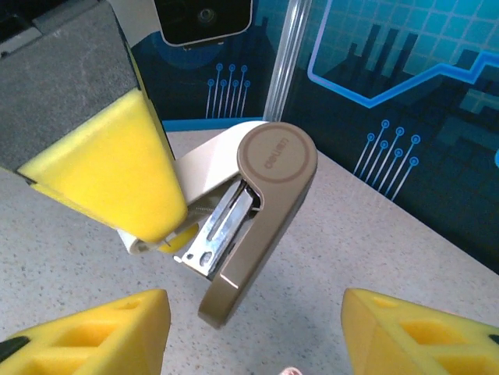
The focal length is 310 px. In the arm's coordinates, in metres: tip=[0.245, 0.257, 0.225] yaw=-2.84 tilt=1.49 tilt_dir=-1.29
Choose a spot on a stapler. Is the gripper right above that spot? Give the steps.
Stapler: at (261, 207)
Where the gripper would land: (255, 304)
Gap right in the image ≈ -0.003 m
Gap up in the image ≈ 0.014 m
Image right, in the arm's axes = (cos(yaw), sin(yaw)) = (cos(-2.84), sin(-2.84)) = (-0.955, -0.297)
Image up, in the arm's axes = (-sin(yaw), cos(yaw)) = (0.297, -0.955)
Move = gap right × image right + gap up × image up = -0.003 × (-0.955, -0.297) + 0.014 × (0.297, -0.955) = (0.007, -0.012) m
New position = tip + move = (0.245, 0.257) + (0.007, -0.012) = (0.252, 0.245) m
Length of the move = √(0.007² + (-0.012)²) = 0.014 m
Lined up (within 0.02 m)? 0.014 < 0.02, so yes
